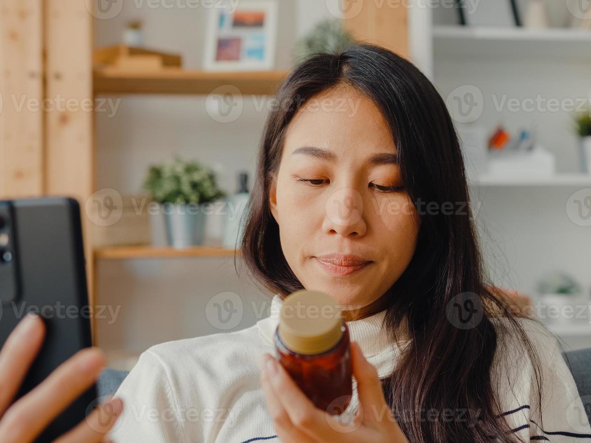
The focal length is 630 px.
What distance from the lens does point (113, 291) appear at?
2.31 meters

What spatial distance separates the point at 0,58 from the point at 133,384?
57.3 inches

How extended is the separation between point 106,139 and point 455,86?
1.30m

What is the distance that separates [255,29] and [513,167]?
39.7 inches

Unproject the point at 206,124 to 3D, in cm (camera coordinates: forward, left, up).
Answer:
(236, 33, 36)

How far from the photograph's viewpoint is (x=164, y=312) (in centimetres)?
234

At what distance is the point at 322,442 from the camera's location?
0.58m

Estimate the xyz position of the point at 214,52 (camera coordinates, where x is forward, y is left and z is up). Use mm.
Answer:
(2161, 277, 579)

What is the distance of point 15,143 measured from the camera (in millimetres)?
1972

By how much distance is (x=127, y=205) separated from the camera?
81.7 inches

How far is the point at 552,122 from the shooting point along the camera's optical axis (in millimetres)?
2364

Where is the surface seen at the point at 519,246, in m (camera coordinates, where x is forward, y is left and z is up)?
(2.36, -0.86, -0.10)

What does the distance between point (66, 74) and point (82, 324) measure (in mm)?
1666

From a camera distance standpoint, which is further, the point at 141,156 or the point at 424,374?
the point at 141,156

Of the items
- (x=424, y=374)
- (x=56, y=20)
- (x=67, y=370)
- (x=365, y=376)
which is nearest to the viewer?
(x=67, y=370)

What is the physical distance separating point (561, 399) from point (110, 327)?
69.8 inches

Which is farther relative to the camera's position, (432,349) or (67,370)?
(432,349)

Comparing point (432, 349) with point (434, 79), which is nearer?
point (432, 349)

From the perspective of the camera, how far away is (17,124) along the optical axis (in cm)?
197

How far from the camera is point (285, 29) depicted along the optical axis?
238 centimetres

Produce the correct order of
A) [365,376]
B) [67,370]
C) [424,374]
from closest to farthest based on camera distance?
[67,370] → [365,376] → [424,374]

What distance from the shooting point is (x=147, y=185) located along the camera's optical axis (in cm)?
206

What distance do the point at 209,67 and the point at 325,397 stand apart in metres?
1.75
